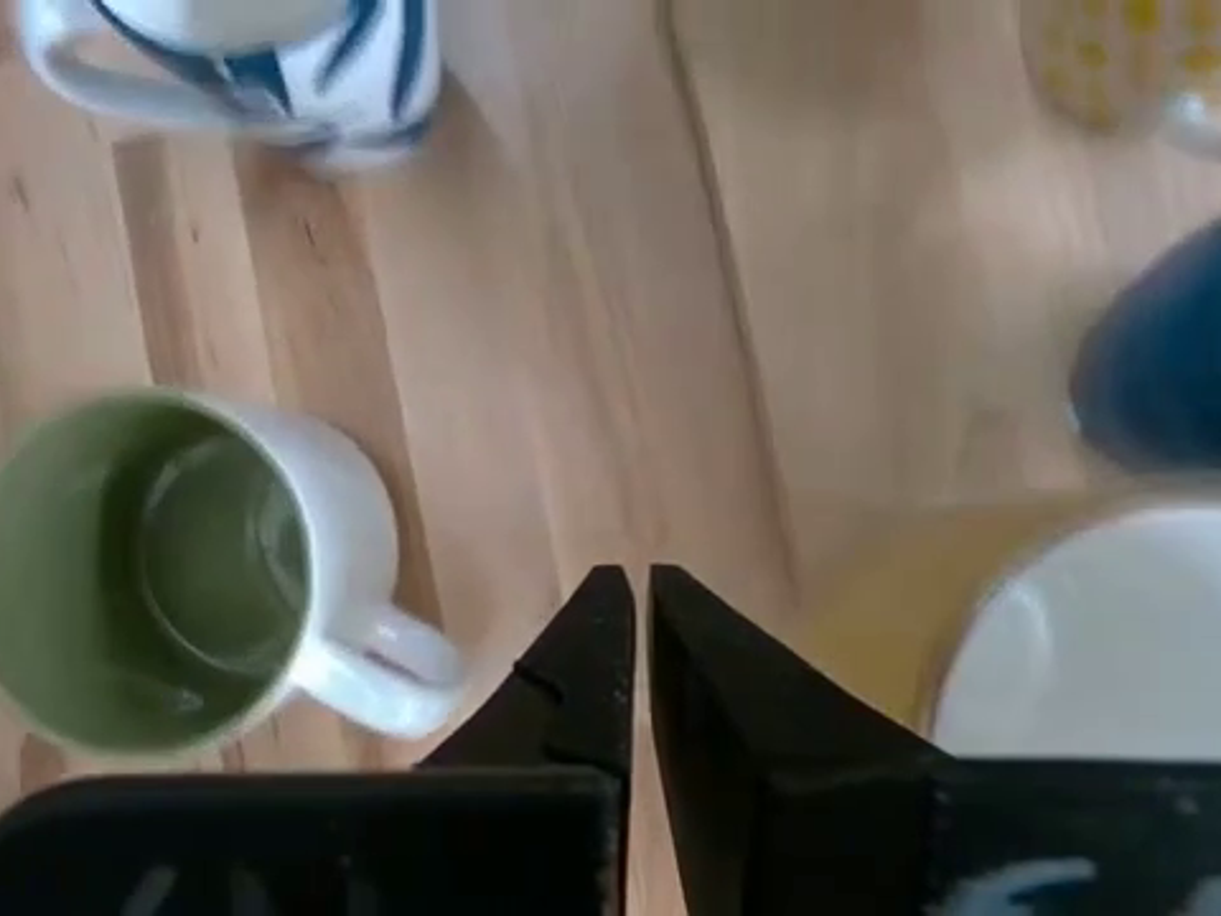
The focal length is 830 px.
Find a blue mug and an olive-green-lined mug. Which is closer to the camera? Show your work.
Blue mug: pixel (309, 75), depth ≈ 20.8 cm
Olive-green-lined mug: pixel (179, 563), depth ≈ 28.8 cm
Compare the depths: 20.8 < 28.8
Closer to the camera: blue mug
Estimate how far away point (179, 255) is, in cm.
30.2
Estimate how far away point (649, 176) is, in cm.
29.8
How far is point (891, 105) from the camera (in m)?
0.251
